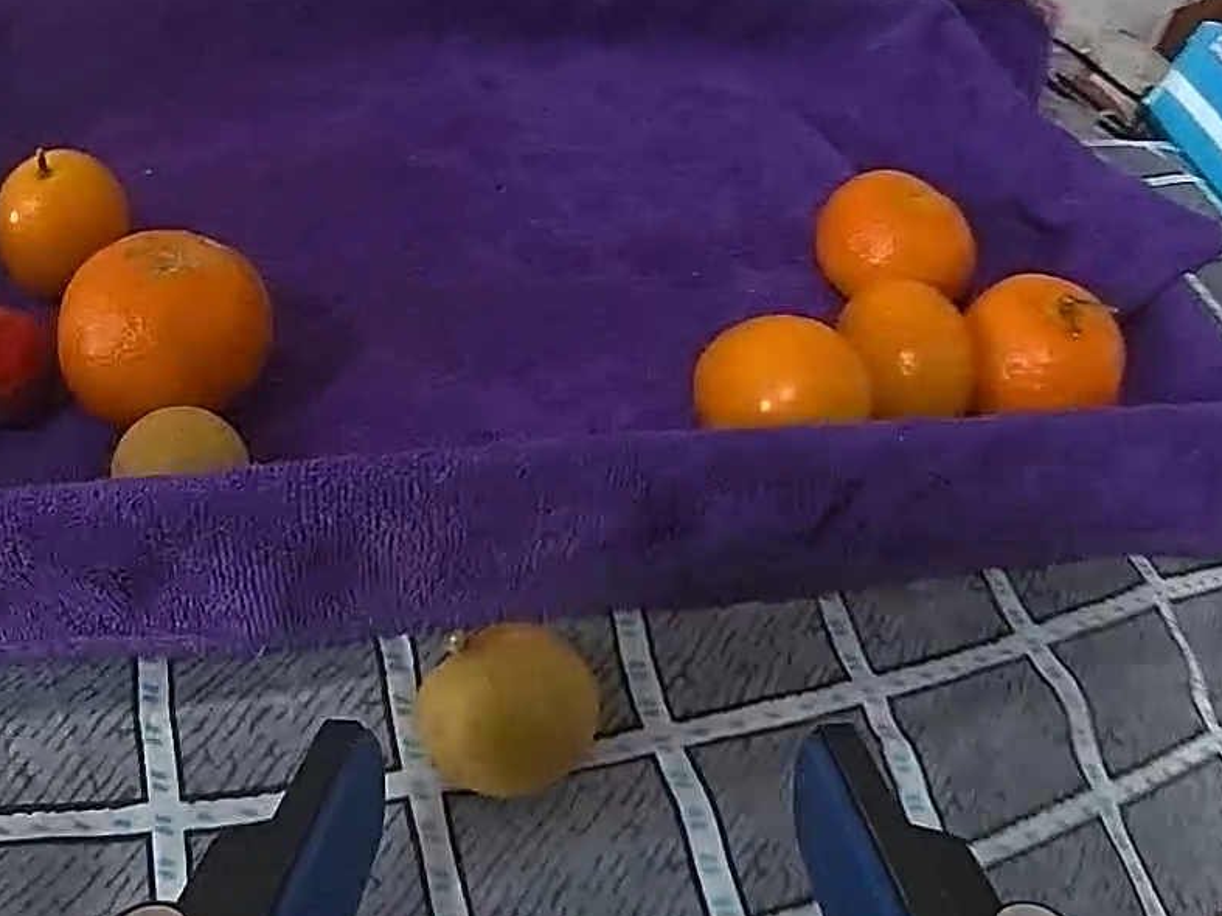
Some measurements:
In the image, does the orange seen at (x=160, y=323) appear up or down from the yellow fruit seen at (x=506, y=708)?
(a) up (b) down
a
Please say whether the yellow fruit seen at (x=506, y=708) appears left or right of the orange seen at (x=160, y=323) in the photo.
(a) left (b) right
b
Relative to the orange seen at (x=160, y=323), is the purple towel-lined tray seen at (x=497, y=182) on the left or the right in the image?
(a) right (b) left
a
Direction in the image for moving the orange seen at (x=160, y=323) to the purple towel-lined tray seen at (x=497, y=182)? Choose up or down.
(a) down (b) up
b
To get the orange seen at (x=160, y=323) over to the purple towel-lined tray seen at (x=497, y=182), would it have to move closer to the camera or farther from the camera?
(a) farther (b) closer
a
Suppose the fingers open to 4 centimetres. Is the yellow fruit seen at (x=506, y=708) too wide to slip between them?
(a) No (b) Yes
a
